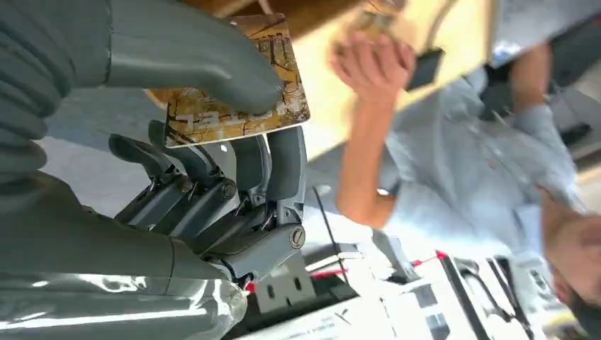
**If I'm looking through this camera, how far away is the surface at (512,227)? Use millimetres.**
Approx. 556 millimetres.

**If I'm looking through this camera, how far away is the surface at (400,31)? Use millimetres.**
Approx. 425 millimetres.

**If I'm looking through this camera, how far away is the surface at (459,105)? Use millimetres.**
Approx. 697 millimetres.

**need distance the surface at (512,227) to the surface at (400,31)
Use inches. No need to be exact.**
Approx. 16 inches.

